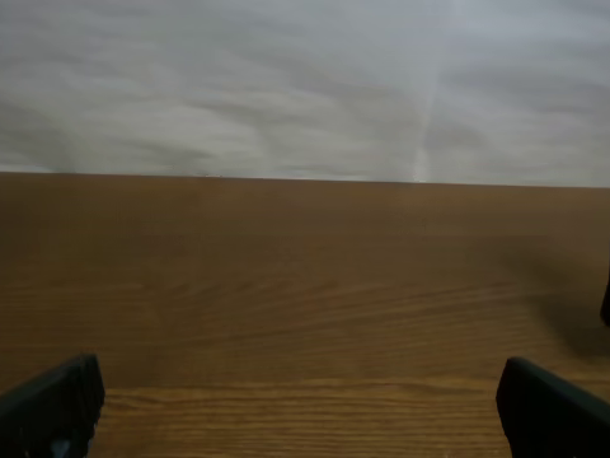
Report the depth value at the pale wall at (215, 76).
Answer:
About 563 millimetres
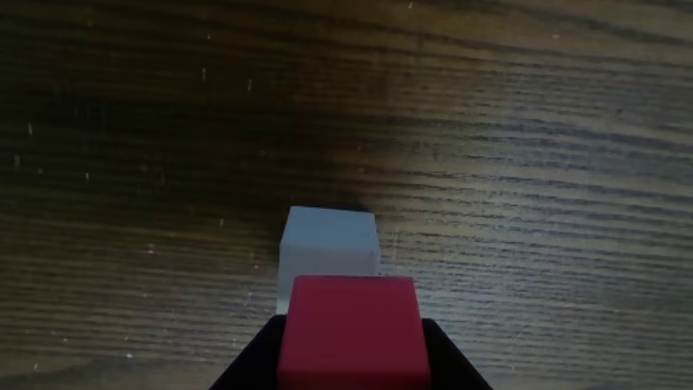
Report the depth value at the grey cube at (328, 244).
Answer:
About 116 millimetres
